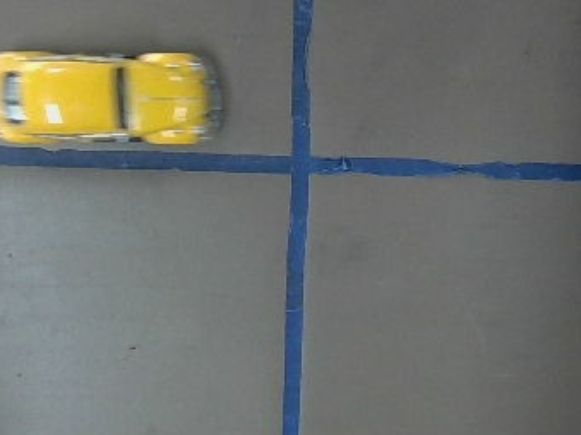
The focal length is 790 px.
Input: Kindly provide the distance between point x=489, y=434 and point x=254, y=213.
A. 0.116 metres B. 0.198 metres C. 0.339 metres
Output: B
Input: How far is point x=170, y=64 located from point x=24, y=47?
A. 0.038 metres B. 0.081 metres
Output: B
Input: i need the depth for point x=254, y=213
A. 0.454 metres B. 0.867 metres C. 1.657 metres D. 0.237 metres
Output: A
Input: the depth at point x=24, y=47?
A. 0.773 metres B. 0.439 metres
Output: B
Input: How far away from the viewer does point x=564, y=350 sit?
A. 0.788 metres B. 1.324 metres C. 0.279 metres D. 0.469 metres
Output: D
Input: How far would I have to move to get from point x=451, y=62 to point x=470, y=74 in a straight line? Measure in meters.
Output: 0.013 metres
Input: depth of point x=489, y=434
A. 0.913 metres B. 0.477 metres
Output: B
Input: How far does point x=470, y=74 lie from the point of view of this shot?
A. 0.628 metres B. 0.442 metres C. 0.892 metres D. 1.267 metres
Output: B
